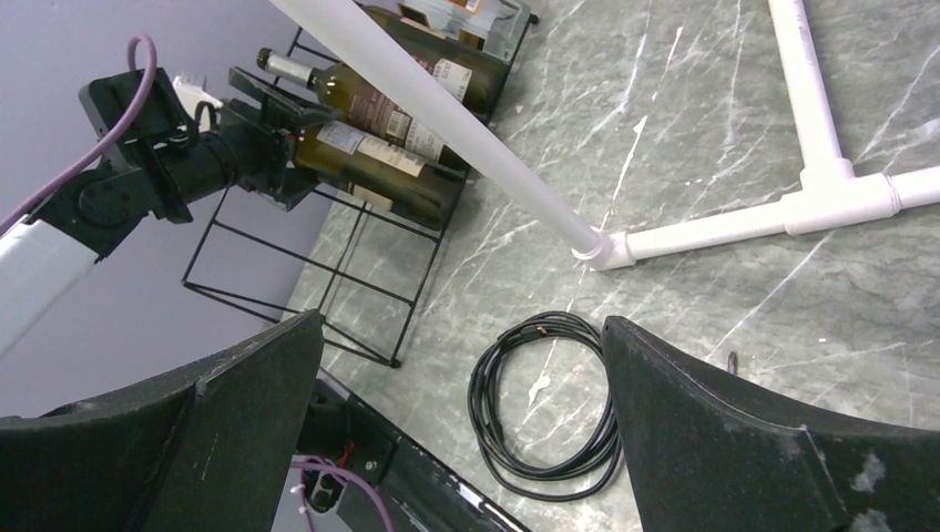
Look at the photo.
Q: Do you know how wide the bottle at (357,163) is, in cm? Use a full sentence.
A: The true width of the bottle at (357,163) is 8 centimetres.
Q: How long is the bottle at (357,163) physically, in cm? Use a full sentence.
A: The length of the bottle at (357,163) is about 19 centimetres.
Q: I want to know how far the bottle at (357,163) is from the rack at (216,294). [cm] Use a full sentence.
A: Between the bottle at (357,163) and the rack at (216,294), the distance is 36 centimetres.
